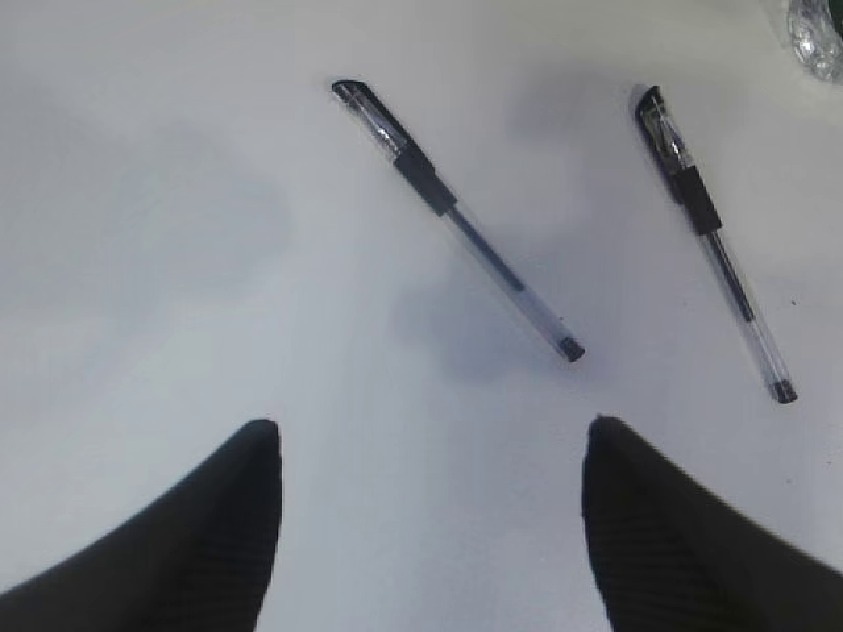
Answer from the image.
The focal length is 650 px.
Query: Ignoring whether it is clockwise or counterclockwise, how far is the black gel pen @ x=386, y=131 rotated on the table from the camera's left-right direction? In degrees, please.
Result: 49
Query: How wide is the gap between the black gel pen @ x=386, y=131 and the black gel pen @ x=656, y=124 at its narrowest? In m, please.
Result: 0.071
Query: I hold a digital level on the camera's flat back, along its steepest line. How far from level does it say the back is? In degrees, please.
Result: 10
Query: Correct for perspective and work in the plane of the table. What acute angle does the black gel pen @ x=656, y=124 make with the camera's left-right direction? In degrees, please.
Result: 63
